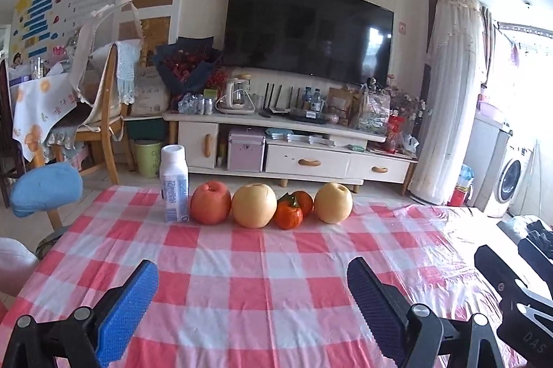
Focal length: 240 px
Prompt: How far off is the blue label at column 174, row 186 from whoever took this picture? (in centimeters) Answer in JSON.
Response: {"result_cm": 38.3}

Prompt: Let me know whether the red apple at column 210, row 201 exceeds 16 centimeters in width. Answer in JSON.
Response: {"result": false}

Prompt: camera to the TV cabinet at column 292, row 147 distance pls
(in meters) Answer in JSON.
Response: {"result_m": 1.449}

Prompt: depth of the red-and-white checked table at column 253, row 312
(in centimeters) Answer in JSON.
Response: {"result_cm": 27.4}

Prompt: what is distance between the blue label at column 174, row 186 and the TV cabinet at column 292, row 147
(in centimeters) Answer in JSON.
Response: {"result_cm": 116.1}

